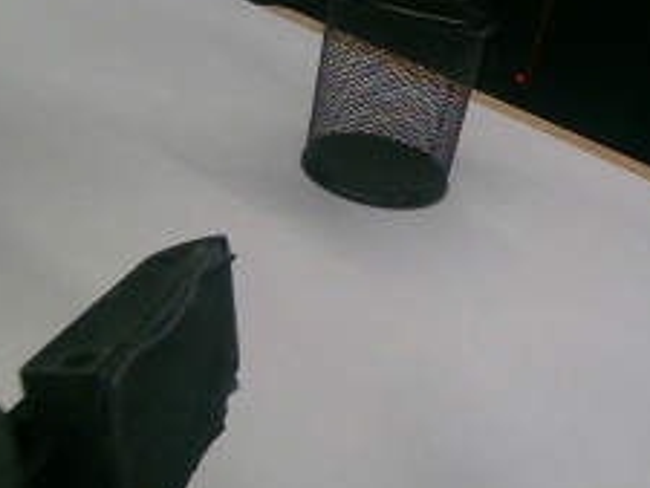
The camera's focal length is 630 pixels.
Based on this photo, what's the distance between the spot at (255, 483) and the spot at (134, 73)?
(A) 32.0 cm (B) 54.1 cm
(A)
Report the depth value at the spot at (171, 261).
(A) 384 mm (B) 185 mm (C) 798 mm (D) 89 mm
(D)
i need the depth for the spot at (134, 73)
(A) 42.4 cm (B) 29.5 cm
(A)
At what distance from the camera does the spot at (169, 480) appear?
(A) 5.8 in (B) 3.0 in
(B)
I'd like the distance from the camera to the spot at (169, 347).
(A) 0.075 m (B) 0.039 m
(A)
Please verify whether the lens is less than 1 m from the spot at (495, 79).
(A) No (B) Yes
(A)
